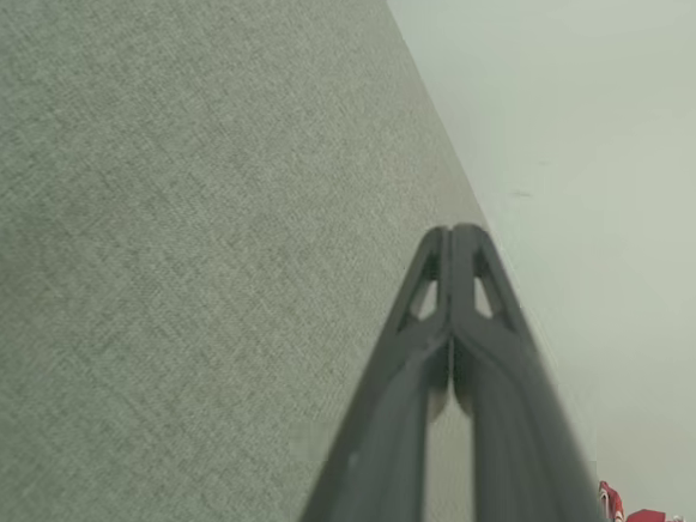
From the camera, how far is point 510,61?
I'd estimate 58.4 centimetres.
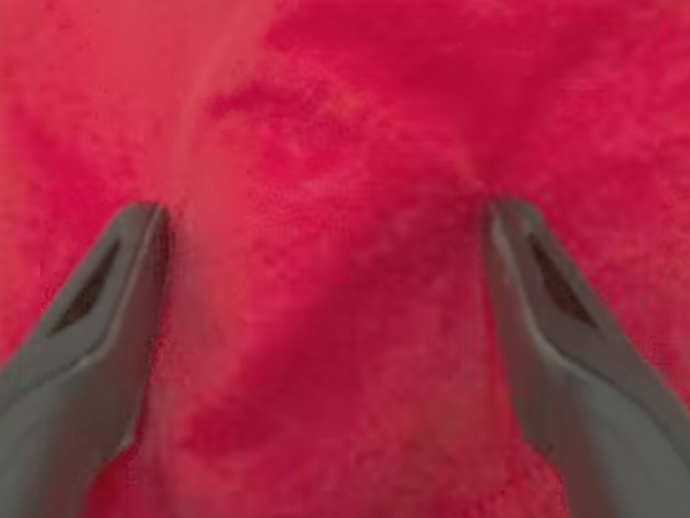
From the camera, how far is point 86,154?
I'd estimate 12.2 centimetres.
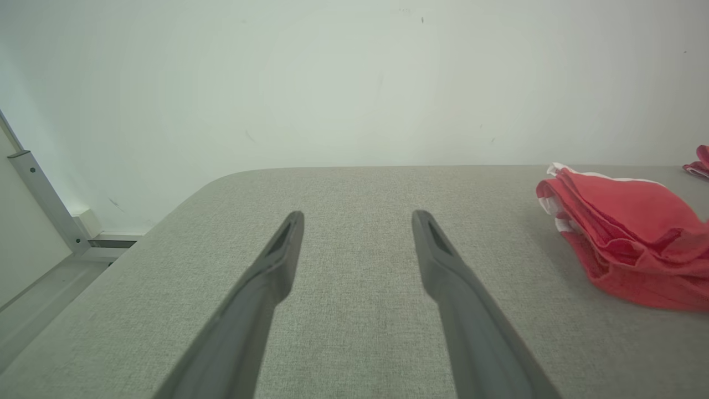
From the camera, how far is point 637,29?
I'd estimate 50.8 centimetres.
